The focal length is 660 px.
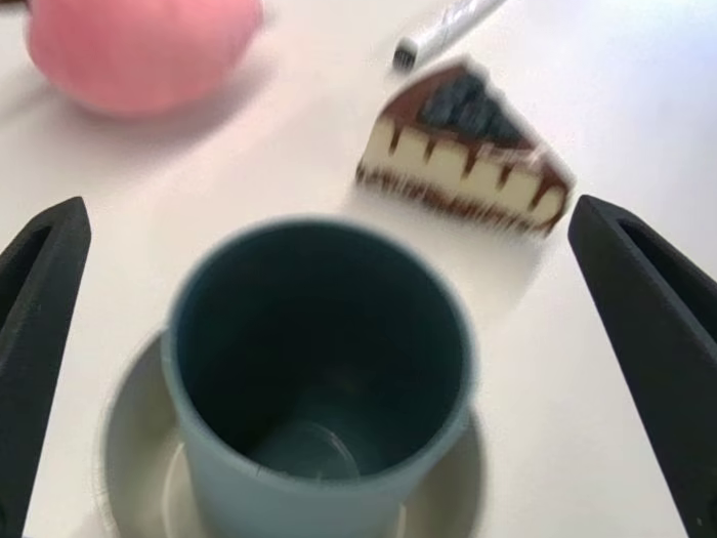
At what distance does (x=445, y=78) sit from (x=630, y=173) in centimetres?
12.9

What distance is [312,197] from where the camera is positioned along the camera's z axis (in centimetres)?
37.0

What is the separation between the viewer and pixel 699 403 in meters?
0.093

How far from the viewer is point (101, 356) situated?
29.9 centimetres

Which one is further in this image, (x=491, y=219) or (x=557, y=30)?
(x=557, y=30)

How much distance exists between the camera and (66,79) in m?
0.335

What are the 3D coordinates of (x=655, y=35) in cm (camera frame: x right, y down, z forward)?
(21.1, -16.9, 49.5)

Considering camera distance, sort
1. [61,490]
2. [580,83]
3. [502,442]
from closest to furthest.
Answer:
[61,490]
[502,442]
[580,83]

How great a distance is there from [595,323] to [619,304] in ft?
0.810

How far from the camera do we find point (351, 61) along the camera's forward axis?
44.4 cm

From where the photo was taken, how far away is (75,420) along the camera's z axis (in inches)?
11.00

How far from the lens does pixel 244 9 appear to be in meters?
0.351

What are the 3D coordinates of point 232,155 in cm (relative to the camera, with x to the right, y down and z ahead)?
(-7.5, -6.7, 38.1)

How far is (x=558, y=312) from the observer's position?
35.0 cm

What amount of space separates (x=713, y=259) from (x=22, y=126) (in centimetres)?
40.6

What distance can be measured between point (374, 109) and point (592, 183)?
136 millimetres

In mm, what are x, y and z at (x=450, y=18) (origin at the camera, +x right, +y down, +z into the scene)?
(62, -171, 454)

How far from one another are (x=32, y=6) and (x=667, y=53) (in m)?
0.419

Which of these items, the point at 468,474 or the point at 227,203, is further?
the point at 227,203

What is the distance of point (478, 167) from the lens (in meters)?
0.342

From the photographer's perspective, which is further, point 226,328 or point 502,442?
point 502,442

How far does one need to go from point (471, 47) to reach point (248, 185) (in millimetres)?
201

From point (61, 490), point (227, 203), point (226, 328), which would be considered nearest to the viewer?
point (226, 328)
